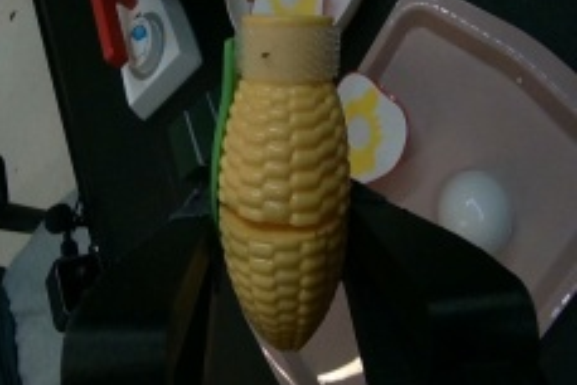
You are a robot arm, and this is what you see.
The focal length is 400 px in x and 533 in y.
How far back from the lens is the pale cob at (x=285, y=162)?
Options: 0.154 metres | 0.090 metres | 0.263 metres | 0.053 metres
0.090 metres
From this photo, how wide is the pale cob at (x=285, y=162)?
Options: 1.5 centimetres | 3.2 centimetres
3.2 centimetres
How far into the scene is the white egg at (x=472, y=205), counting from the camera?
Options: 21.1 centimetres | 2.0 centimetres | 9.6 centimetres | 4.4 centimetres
21.1 centimetres
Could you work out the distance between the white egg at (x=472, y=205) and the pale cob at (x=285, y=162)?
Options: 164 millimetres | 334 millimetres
164 millimetres
